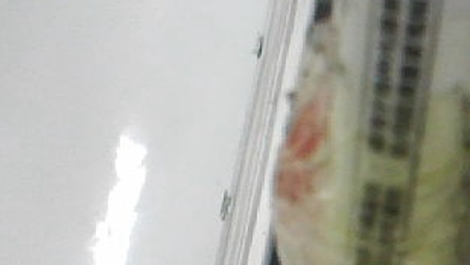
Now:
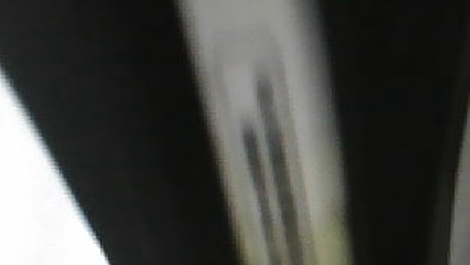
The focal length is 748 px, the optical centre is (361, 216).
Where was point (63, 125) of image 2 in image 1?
moved
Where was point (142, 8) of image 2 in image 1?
moved
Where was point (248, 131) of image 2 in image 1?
moved
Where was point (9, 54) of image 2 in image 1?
moved
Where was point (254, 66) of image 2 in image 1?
moved
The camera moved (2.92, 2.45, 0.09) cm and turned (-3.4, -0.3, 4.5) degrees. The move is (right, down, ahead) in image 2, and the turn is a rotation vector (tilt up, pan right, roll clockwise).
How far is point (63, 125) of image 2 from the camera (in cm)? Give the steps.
Match in image 1: it moved, so can't triangulate
Estimated depth ≈ 6.6 cm
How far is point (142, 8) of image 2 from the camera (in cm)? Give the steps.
Match in image 1: it moved, so can't triangulate
Estimated depth ≈ 6.1 cm
